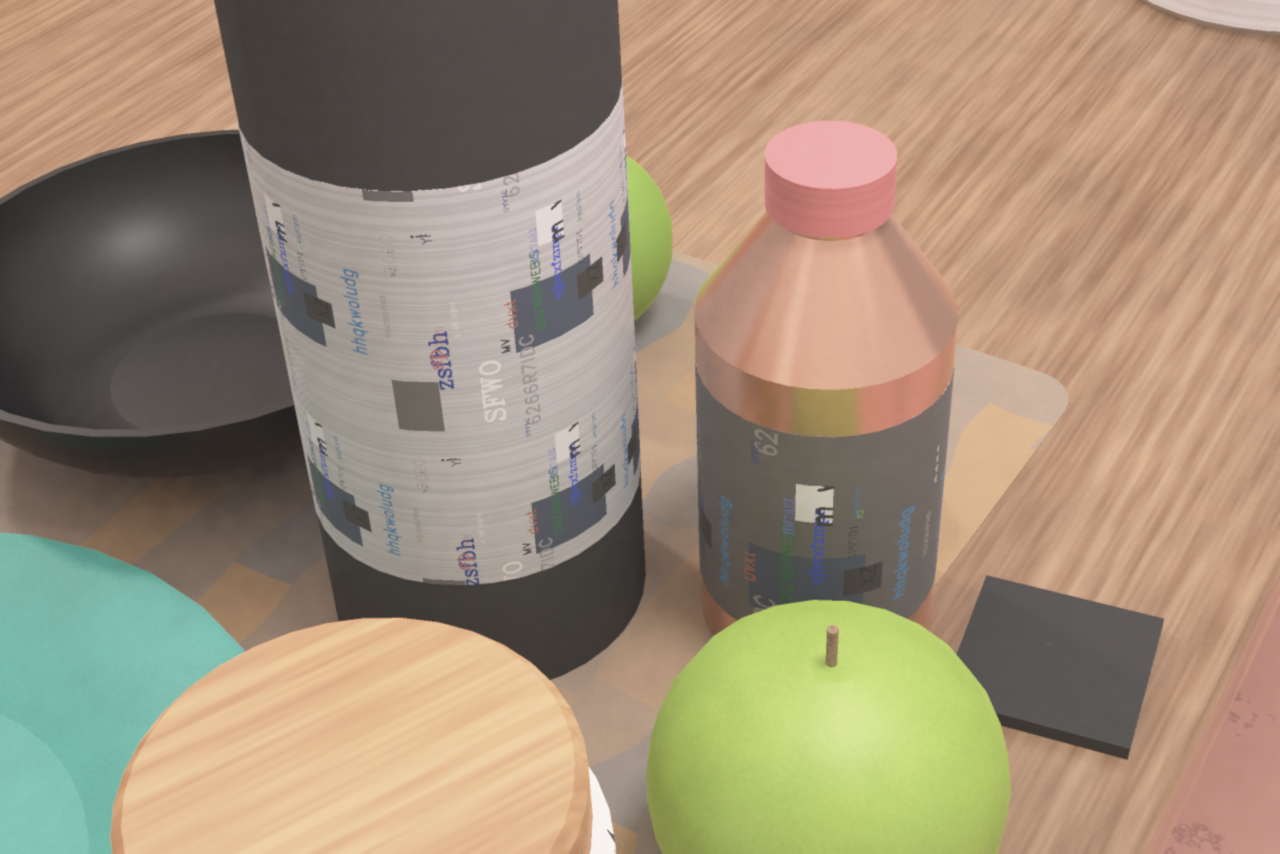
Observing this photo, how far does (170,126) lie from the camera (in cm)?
72.1

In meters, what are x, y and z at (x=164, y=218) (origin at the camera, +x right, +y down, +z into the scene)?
(-0.164, -0.072, 0.625)

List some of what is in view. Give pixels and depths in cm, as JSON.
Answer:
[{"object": "bowl", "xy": [142, 315], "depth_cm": 61.2}]

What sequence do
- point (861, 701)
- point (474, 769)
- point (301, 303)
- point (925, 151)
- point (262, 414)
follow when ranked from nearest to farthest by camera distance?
point (474, 769), point (861, 701), point (301, 303), point (262, 414), point (925, 151)

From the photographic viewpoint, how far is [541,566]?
1.497ft

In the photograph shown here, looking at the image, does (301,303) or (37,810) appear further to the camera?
(37,810)

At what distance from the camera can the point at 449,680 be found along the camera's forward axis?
28.8 cm

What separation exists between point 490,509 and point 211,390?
17.5 centimetres

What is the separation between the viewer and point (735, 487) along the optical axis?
447 millimetres

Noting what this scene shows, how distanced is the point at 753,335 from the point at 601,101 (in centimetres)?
6.5

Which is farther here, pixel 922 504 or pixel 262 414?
pixel 262 414

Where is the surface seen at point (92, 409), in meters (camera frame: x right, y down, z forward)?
(-0.173, -0.006, 0.573)

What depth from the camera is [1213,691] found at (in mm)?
471

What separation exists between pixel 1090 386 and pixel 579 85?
0.25m

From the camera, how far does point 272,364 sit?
0.59 meters

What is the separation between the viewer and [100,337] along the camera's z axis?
1.975 feet

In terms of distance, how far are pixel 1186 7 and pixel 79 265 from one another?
1.491ft

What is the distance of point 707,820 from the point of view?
0.38 m
